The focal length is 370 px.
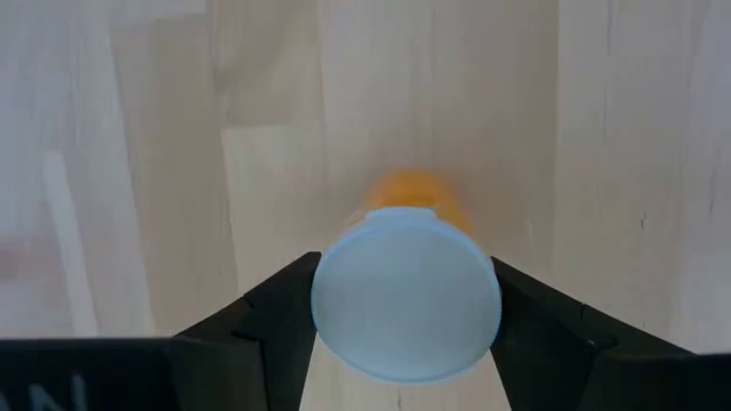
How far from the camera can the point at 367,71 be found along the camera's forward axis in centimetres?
15.0

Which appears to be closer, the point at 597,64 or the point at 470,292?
the point at 470,292

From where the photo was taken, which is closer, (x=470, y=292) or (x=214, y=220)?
(x=470, y=292)

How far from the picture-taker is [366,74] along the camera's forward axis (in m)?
0.151

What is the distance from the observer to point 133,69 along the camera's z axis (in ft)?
0.536

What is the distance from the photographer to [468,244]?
3.19 inches

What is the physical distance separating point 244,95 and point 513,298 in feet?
0.439

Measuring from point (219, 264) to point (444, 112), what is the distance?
4.83 inches

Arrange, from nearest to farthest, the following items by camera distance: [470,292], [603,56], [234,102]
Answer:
[470,292] < [603,56] < [234,102]

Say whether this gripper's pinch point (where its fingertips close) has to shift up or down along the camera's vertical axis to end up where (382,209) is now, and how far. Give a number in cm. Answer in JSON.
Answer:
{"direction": "up", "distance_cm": 1.9}

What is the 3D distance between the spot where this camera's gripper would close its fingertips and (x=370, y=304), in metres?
0.025

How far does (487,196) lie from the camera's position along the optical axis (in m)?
0.153

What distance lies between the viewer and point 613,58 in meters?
0.138

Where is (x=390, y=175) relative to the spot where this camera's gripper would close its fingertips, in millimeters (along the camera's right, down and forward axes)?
(-1, -33, 46)

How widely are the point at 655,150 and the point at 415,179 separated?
0.093m

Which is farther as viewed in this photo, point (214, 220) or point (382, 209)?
point (214, 220)

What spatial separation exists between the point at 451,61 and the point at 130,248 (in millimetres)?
171

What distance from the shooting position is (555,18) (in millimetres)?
138

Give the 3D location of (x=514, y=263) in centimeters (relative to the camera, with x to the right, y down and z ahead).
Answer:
(6.2, 2.3, 15.6)

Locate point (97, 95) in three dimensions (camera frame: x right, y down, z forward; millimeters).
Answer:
(-124, -52, 168)

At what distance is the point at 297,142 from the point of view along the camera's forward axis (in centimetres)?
15.9

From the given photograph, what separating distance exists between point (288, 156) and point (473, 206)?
82mm

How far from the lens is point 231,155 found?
0.164 metres

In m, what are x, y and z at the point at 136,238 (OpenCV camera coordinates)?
(-0.112, 0.014, 0.177)

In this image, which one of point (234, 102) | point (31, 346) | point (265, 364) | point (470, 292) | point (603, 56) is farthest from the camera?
point (234, 102)

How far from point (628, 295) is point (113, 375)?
17.7 centimetres

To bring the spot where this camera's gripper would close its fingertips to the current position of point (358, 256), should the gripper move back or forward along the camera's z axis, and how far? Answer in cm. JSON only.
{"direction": "back", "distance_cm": 2.5}
